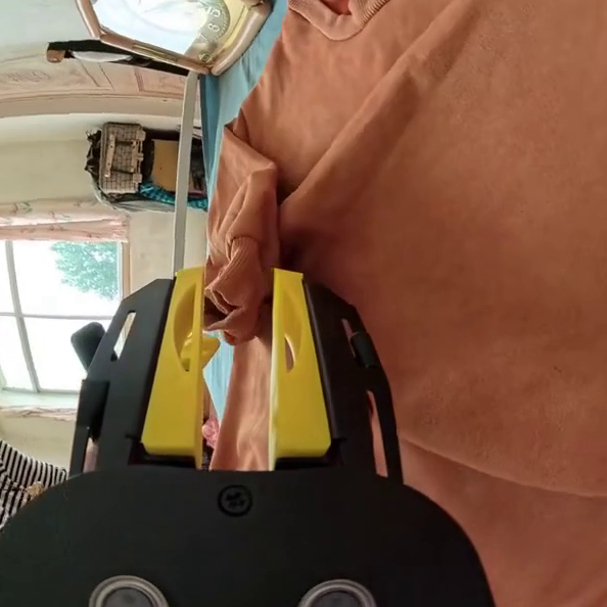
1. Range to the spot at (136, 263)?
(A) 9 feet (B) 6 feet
(A)
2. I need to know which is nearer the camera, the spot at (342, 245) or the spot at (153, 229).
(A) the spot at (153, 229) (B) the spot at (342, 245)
(B)
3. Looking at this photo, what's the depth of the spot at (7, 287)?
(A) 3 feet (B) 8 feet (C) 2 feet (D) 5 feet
(B)
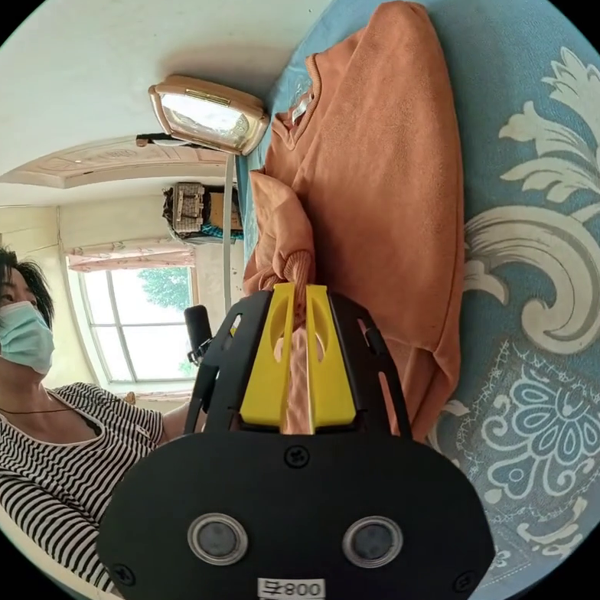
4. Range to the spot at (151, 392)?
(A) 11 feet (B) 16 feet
(A)
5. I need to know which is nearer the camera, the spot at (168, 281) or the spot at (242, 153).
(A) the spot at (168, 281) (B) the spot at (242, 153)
(B)
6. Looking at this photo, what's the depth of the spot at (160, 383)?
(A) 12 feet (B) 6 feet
(A)
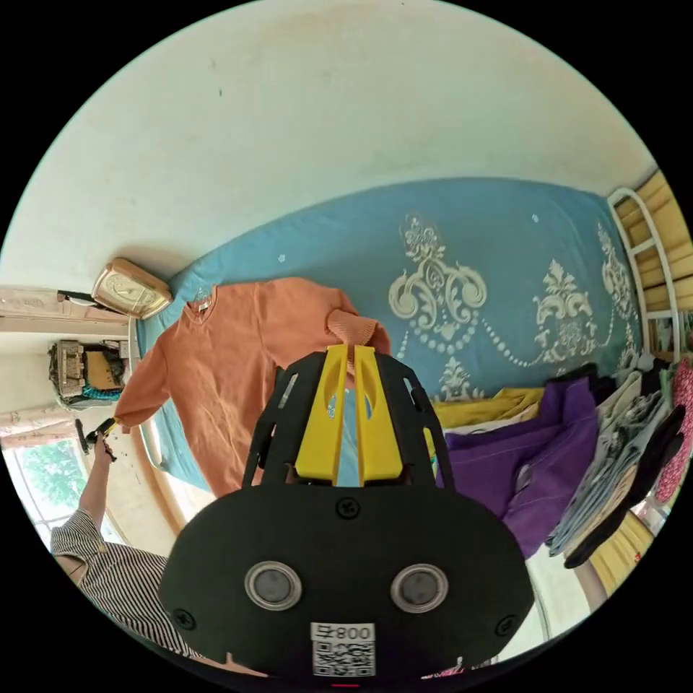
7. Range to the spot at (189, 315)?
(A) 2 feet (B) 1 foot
(A)
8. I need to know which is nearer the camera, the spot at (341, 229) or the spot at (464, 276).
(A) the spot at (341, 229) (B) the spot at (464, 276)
(B)
